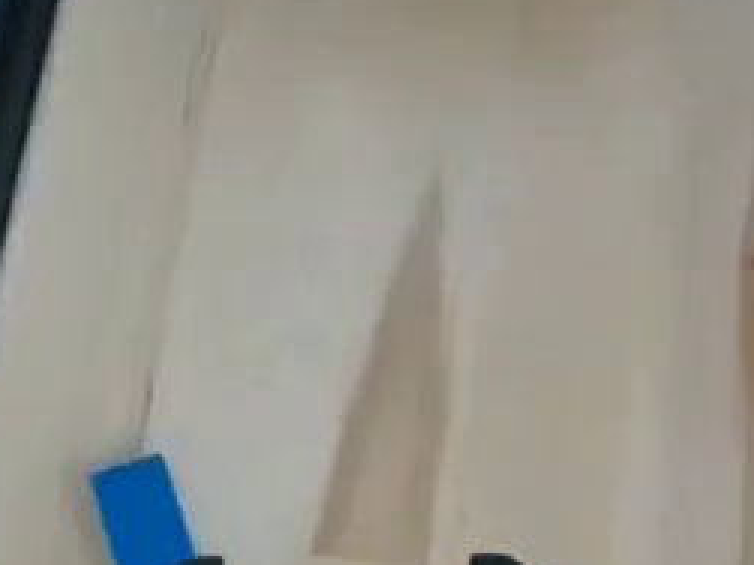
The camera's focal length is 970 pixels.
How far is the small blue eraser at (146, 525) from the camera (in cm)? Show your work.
Physical size ≈ 2.0 cm
Endpoints: (109, 538), (181, 515)
Size in pixels = √((181 − 109)² + (538 − 515)²) = 76 px
Distance = focal length × physical size / size in pixels = 970 × 2.0 / 76 = 25.5 cm
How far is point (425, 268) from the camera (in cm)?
28.1
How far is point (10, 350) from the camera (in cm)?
27.9
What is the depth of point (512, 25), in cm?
29.6
